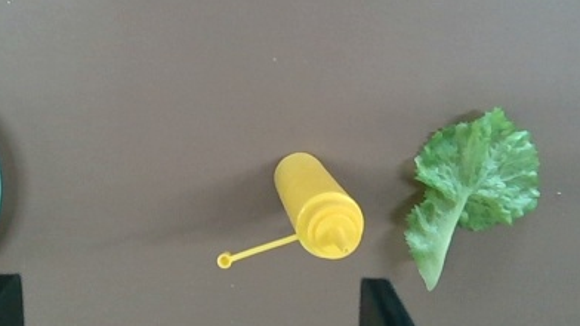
To bring the yellow squeeze bottle at x=327, y=220 to the green lettuce leaf at x=475, y=168, should the robot move it toward the left or the right side of the image?
(A) right
(B) left
Answer:
(A)
which way does the green lettuce leaf at x=475, y=168 move in the image to get to the yellow squeeze bottle at x=327, y=220, up or down?
(A) up
(B) down
Answer:
(B)
